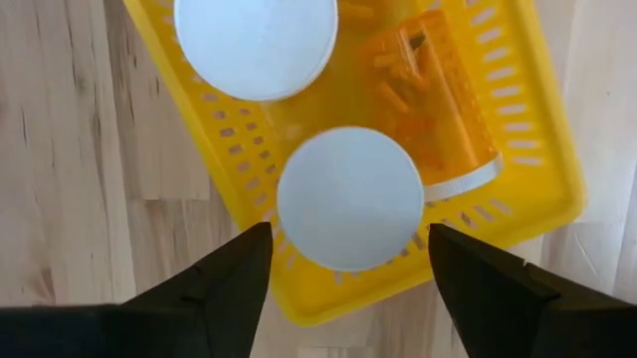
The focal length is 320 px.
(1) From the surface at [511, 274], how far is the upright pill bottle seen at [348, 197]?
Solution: approx 4.5 centimetres
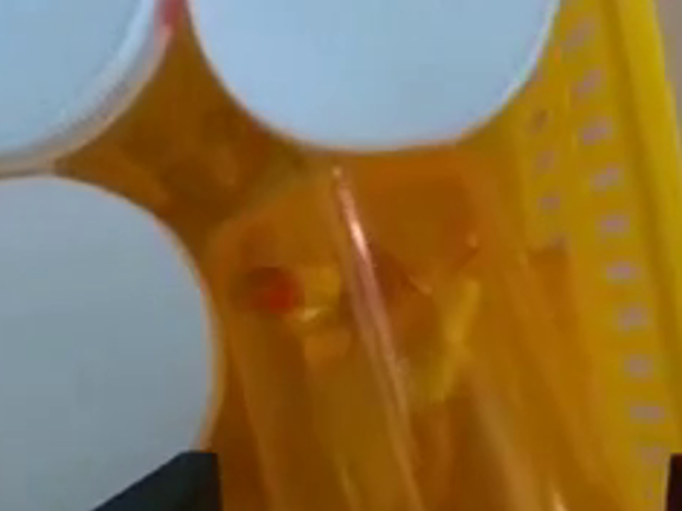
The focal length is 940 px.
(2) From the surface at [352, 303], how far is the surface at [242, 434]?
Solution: approx 2.1 centimetres
